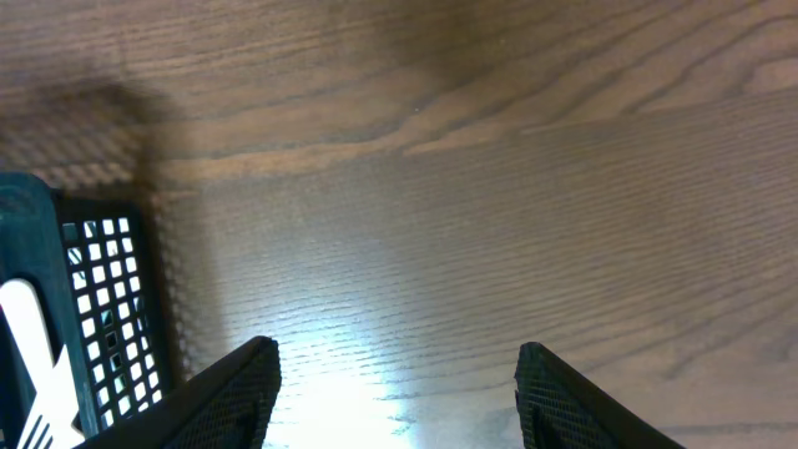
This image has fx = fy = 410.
remaining stroke from the gripper tips to the black basket at pixel <72, 241>: 4.1 inches.
lateral correction for the black basket at pixel <72, 241>: Left.
